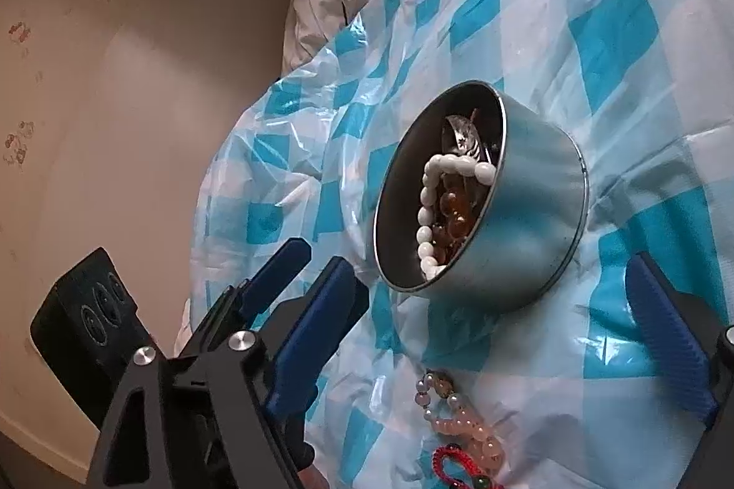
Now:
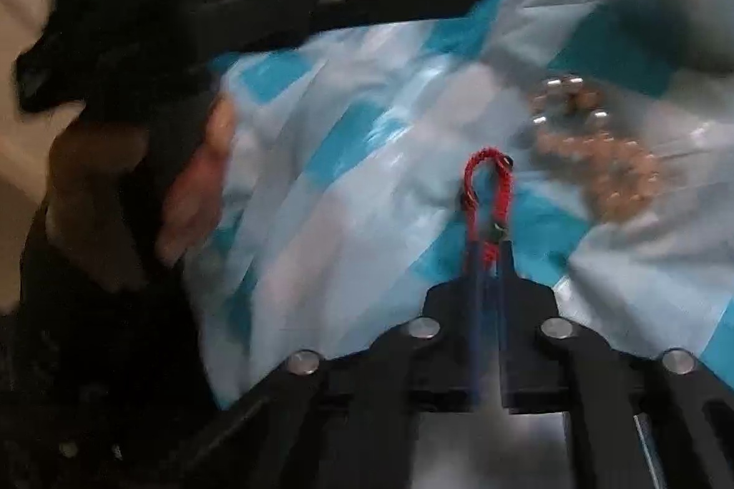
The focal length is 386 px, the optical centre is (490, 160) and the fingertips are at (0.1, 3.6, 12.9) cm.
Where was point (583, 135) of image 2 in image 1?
[453, 415]
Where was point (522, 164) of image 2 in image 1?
[439, 441]
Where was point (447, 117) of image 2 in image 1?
[401, 410]
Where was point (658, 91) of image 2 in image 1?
[481, 361]
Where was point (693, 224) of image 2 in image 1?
[537, 467]
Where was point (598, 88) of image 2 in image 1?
[446, 376]
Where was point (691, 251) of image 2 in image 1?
[543, 487]
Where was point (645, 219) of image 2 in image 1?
[505, 471]
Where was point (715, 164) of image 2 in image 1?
[524, 421]
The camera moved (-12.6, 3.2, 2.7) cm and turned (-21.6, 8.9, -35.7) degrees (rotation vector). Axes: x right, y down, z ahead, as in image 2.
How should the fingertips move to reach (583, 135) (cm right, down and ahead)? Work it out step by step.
Match in image 1: (453, 415)
Lens distortion: too large to triangulate
Estimated depth: about 14.6 cm
Right of the camera = (x - centre x) * depth / focal length = (583 - 490) * 14.6 / 386 = 3.5 cm
Down from the camera = (y - centre y) * depth / focal length = (135 - 160) * 14.6 / 386 = -0.9 cm
Offset = (right, down, depth) - fingertips = (3.5, -0.9, 14.6) - (0.1, 3.6, 12.9) = (3.4, -4.5, 1.7) cm
Between the fingers? no
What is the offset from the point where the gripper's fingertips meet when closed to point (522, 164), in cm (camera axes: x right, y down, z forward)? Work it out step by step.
Match in image 1: (439, 441)
Lens distortion: too large to triangulate
Estimated depth: about 15.7 cm
Right of the camera = (x - centre x) * depth / focal length = (522 - 490) * 15.7 / 386 = 1.3 cm
Down from the camera = (y - centre y) * depth / focal length = (164 - 160) * 15.7 / 386 = 0.2 cm
Offset = (right, down, depth) - fingertips = (1.3, 0.2, 15.7) - (0.1, 3.6, 12.9) = (1.2, -3.4, 2.8) cm
Between the fingers? no
